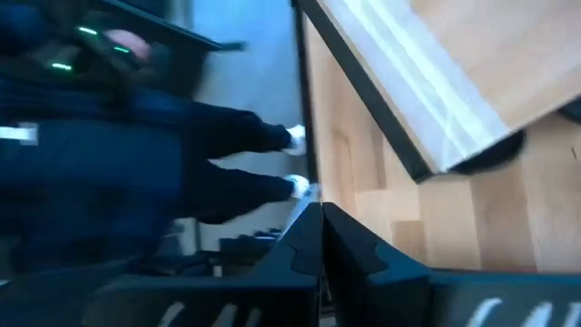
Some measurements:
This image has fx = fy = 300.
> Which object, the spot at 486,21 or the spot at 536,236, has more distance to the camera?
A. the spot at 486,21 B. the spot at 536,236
B
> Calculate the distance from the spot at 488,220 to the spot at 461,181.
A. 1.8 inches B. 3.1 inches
A
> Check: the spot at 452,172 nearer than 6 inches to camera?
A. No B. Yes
A
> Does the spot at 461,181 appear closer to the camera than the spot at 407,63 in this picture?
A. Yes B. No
B
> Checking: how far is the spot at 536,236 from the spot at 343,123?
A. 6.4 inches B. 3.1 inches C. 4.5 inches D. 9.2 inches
D
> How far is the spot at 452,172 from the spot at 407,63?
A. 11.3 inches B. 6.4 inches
B
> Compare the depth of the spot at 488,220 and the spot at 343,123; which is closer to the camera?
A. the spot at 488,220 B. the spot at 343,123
A
